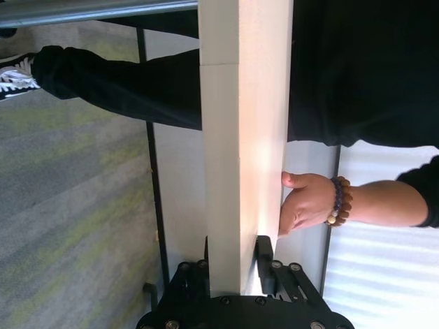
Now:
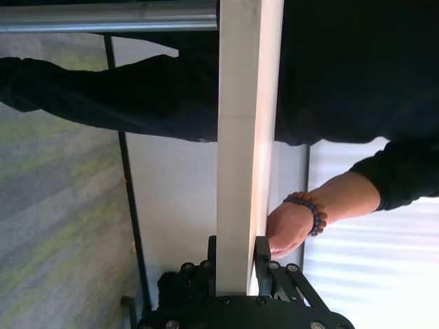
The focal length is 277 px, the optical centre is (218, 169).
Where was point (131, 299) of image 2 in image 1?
[152, 286]
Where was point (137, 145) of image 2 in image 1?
[164, 136]
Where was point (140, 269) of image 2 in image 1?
[161, 258]
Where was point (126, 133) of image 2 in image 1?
[154, 124]
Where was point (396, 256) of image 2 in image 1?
[427, 261]
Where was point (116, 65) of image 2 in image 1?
[147, 55]
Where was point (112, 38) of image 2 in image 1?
[144, 28]
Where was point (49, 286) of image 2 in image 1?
[78, 269]
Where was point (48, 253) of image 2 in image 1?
[79, 237]
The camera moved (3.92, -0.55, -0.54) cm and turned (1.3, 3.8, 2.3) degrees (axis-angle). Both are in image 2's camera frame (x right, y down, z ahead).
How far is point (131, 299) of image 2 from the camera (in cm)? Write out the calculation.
Same point in image 1: (152, 286)
Lens distortion: small
With the camera's turn undone = (152, 286) rotated by (-1.3, -3.8, -2.3) degrees = (137, 299)
Shift in x = 137 − 131 = 6 px, too small to triangulate
Estimated depth ≈ 155.5 cm
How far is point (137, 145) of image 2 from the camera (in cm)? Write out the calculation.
Same point in image 1: (164, 136)
Lens distortion: small
With the camera's turn undone = (164, 136) rotated by (-1.3, -3.8, -2.3) degrees = (144, 144)
Shift in x = 144 − 137 = 7 px, too small to triangulate
Estimated depth ≈ 148.8 cm
